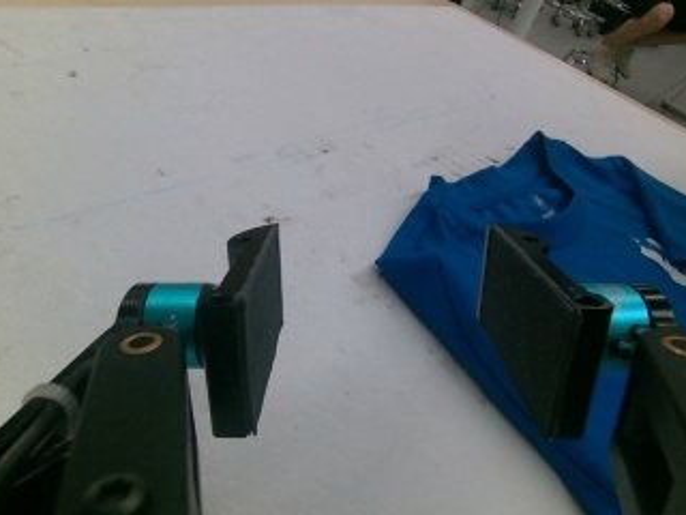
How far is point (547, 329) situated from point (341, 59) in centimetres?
35.1

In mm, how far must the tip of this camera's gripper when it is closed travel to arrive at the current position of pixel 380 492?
77

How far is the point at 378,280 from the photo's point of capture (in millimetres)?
209

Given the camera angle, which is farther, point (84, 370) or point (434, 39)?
point (434, 39)

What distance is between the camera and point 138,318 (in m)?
0.079

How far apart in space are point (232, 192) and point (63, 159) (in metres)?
0.077

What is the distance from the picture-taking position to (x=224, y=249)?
197mm

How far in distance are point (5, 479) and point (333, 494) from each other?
10.2 cm

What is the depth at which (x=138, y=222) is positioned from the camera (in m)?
0.195

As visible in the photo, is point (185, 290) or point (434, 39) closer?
point (185, 290)

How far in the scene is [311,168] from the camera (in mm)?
258

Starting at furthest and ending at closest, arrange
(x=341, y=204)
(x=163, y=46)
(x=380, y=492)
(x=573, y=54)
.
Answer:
(x=573, y=54) > (x=163, y=46) > (x=341, y=204) > (x=380, y=492)

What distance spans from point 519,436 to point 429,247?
93 millimetres

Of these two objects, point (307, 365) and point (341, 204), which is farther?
point (341, 204)

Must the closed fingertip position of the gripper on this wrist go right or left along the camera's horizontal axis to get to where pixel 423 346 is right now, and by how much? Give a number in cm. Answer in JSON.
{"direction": "right", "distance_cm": 2.3}

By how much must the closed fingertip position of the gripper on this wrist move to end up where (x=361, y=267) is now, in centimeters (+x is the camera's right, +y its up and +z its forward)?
(-0.1, -0.2, 10.1)

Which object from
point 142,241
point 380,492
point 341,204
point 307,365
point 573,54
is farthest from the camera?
point 573,54

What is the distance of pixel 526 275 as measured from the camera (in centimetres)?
9.1

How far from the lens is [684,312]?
0.824 feet

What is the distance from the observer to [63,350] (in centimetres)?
14.8

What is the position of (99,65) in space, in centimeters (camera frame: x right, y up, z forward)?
(-14.6, 11.5, 27.7)

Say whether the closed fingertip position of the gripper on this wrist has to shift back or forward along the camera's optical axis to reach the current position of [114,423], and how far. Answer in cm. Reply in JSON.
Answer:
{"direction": "back", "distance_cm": 5.7}

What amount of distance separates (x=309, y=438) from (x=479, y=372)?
0.234 feet

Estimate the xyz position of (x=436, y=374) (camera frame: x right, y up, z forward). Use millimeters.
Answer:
(36, -45, 181)

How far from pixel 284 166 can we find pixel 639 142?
36.5 centimetres

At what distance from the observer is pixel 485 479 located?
0.155 metres

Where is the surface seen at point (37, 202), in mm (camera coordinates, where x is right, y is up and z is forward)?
(-125, 22, 188)
